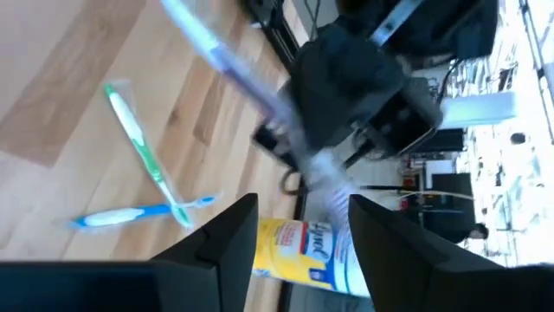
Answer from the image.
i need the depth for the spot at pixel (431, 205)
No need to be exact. around 3120 millimetres
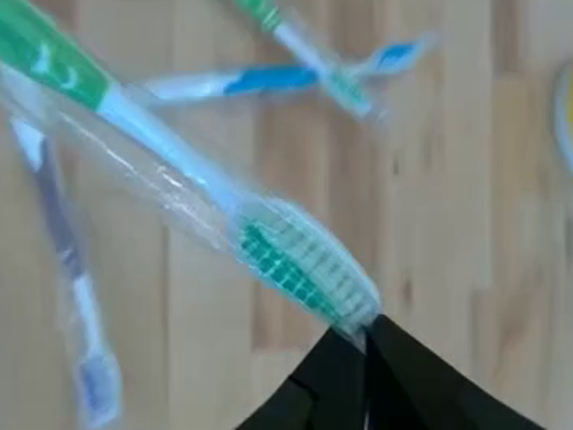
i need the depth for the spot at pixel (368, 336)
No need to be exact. around 91 millimetres
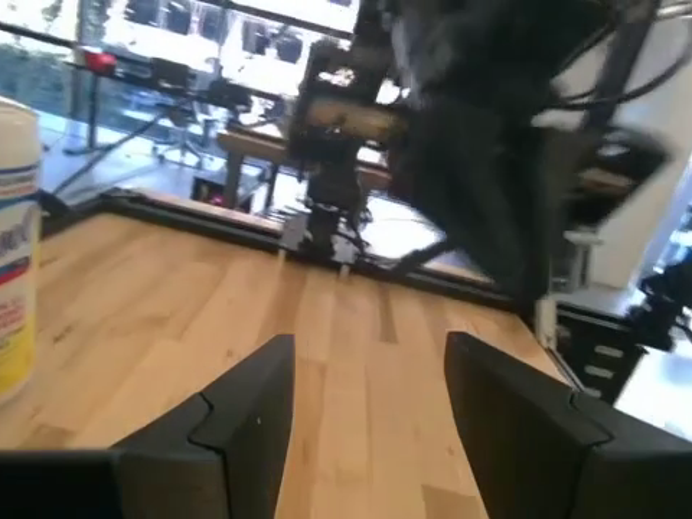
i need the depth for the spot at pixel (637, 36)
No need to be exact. around 659 millimetres
